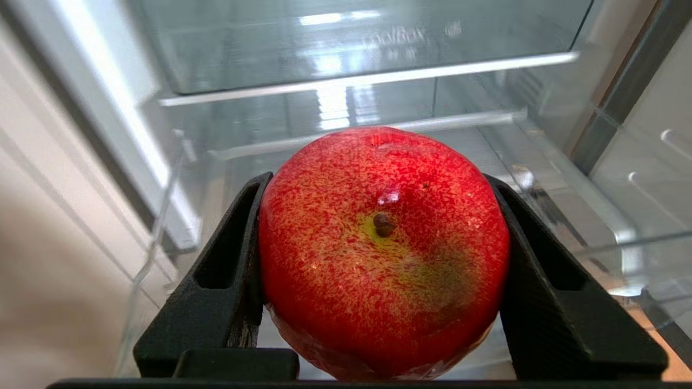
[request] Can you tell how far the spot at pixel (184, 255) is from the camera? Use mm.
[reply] 486 mm
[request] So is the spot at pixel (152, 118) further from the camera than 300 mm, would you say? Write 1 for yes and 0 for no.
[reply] 1
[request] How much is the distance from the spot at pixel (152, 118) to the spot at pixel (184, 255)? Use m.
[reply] 0.199 m
